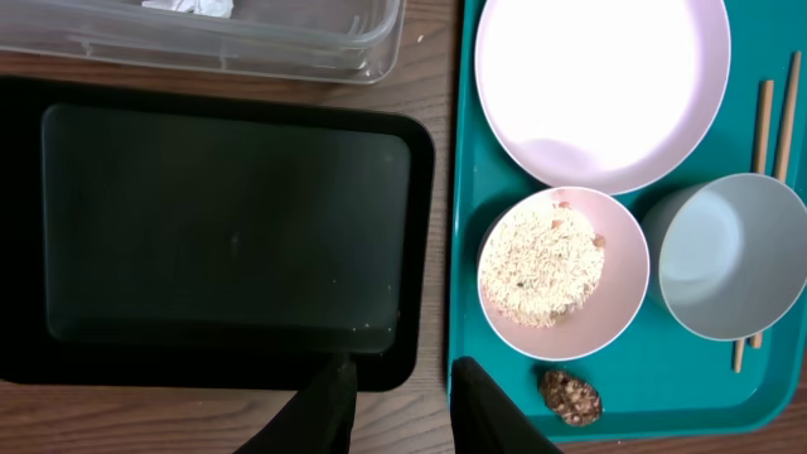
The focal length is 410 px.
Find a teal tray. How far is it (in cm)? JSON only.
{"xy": [673, 391], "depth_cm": 35.0}
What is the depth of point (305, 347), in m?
0.310
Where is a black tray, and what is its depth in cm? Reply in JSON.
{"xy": [119, 317], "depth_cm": 29.1}
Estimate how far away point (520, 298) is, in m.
0.305
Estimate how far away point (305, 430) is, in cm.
6.0
